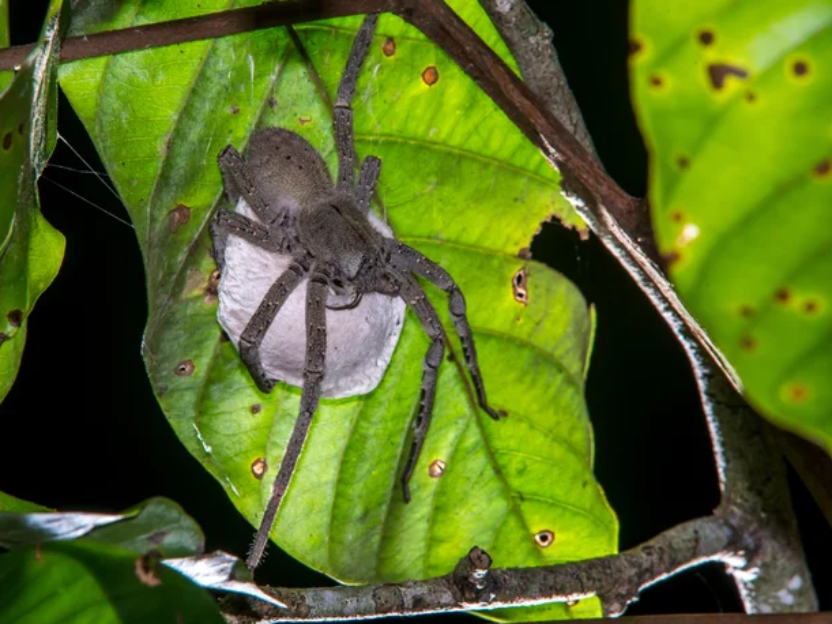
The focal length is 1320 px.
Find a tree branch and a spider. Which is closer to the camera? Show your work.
Tree branch: pixel (512, 582), depth ≈ 23.1 cm
Spider: pixel (328, 277), depth ≈ 30.4 cm
Comparison: 23.1 < 30.4
Closer to the camera: tree branch
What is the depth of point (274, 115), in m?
0.271
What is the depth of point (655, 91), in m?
0.164
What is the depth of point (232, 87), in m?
0.263
